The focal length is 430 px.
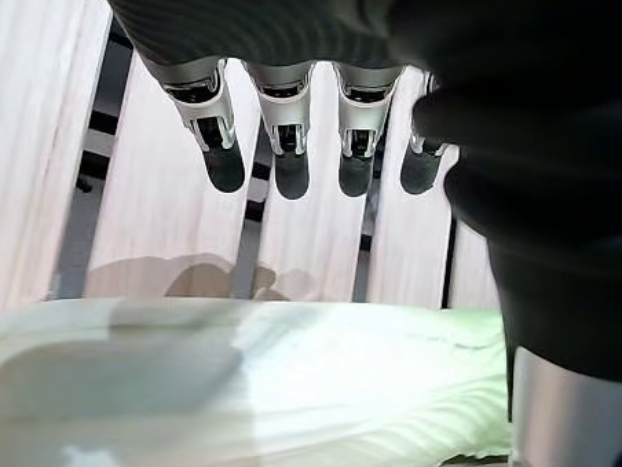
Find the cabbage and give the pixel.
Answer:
(219, 401)

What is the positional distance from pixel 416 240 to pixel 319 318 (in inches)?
5.79

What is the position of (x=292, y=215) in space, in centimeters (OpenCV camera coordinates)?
(-1.0, -0.9, 23.6)

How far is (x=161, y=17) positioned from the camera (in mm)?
79

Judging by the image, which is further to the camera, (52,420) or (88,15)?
(88,15)

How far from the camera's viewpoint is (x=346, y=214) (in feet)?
0.82

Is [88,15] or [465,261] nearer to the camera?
[88,15]

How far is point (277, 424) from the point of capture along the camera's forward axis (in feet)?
0.41

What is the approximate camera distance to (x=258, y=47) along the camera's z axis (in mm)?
84

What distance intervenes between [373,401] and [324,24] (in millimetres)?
113

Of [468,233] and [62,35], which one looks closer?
[62,35]

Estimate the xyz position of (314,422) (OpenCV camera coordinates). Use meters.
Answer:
(0.001, 0.059, 0.128)

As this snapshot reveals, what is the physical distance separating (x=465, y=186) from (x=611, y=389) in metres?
0.04

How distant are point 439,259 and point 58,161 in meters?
0.22

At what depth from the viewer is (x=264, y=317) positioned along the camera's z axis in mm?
134

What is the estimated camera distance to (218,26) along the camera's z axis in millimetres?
80

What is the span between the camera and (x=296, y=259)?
236 mm

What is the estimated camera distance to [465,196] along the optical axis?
0.06 metres
